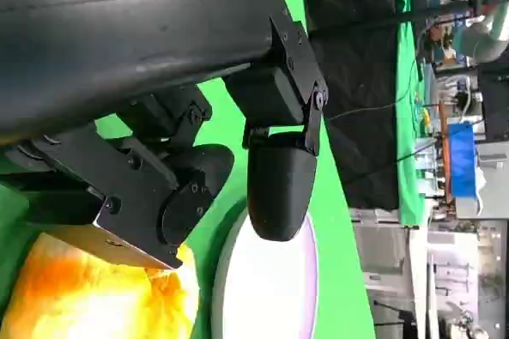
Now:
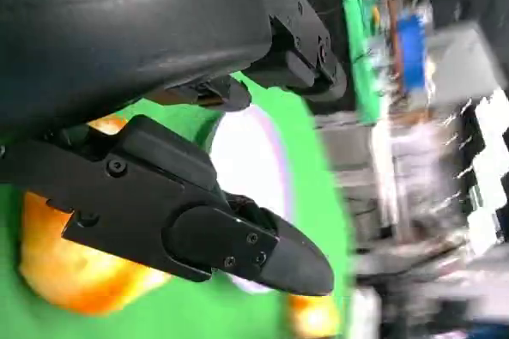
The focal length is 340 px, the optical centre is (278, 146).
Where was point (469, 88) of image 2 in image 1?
out of view
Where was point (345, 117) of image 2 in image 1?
[383, 215]
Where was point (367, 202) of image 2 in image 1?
[397, 311]
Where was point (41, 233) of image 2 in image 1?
[27, 307]
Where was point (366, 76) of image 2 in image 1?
[412, 177]
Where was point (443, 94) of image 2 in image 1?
[493, 207]
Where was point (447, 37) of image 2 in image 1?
[500, 147]
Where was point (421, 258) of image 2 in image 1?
out of view
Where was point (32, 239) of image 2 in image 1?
[15, 311]
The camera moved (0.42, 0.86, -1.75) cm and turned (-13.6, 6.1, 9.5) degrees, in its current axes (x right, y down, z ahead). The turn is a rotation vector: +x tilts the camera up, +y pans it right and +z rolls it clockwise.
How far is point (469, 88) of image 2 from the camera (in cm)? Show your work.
In image 1: out of view, so can't triangulate
Depth ≈ 136.8 cm
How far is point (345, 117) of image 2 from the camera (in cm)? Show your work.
In image 1: (383, 215)
Lens distortion: small
With the camera's turn undone = (383, 215) rotated by (13.6, -6.1, -9.5) degrees = (346, 118)
Disparity in x = 346 - 345 = 1 px, too small to triangulate
Depth ≈ 118.6 cm
